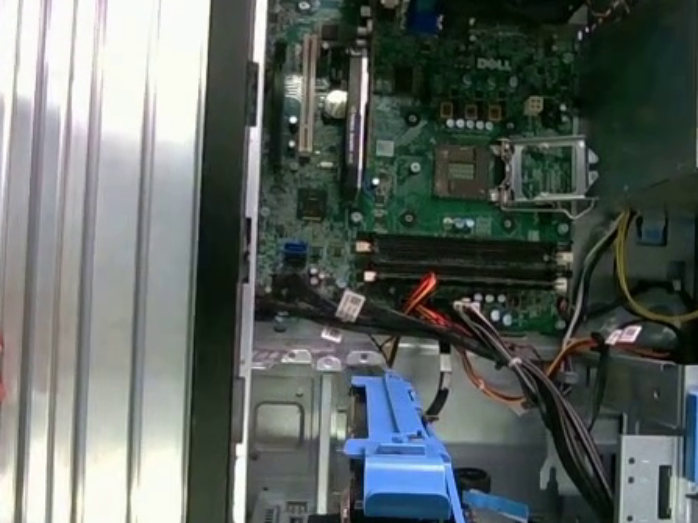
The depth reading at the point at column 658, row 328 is 458 millimeters.
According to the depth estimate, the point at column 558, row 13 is 427 millimeters from the camera.
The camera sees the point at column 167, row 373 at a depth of 453 millimeters.
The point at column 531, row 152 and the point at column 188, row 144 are 258 millimeters apart.
